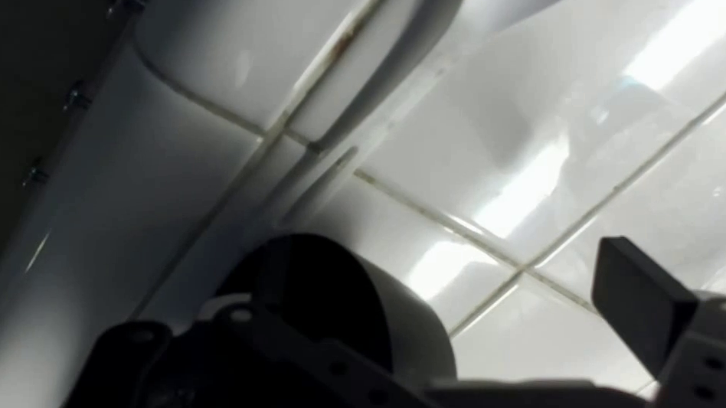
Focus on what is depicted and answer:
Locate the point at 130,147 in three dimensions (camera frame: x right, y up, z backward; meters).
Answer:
(-0.062, 0.015, -0.148)

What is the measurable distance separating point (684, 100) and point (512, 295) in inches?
3.42

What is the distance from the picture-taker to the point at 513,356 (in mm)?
237

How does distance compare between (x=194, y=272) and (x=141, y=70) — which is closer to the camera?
(x=141, y=70)

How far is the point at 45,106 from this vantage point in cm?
109.8

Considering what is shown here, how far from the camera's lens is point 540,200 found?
0.186 meters

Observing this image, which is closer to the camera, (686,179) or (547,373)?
(686,179)

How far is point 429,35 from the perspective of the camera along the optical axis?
0.142 metres

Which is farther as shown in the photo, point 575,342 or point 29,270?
point 575,342

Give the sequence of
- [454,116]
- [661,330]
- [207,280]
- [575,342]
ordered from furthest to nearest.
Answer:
[575,342] > [207,280] > [454,116] > [661,330]

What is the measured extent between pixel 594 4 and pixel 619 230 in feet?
0.285

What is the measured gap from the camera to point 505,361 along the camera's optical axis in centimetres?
23.8

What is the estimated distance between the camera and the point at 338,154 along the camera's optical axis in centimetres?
16.0

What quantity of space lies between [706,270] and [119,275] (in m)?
0.215

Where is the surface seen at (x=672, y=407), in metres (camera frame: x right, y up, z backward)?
(0.044, -0.029, -0.083)

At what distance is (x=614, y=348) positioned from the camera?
246 mm

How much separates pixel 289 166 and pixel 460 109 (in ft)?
0.168

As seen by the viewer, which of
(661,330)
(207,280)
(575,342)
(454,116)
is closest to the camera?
(661,330)

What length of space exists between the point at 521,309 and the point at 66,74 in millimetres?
1099

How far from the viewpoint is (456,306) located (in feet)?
0.692

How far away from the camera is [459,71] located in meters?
0.152

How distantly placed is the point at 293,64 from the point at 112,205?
2.62 inches

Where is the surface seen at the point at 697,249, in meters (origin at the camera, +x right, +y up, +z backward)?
(0.124, -0.017, -0.215)
